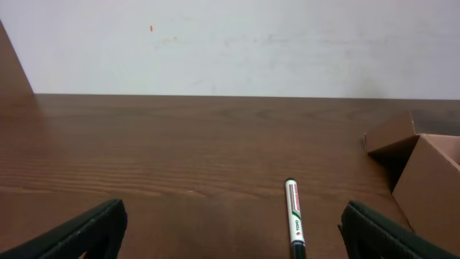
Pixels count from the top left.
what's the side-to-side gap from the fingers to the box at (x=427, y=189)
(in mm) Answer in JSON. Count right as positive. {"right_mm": 215}
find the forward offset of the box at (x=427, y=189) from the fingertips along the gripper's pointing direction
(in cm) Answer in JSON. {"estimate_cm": 12.8}
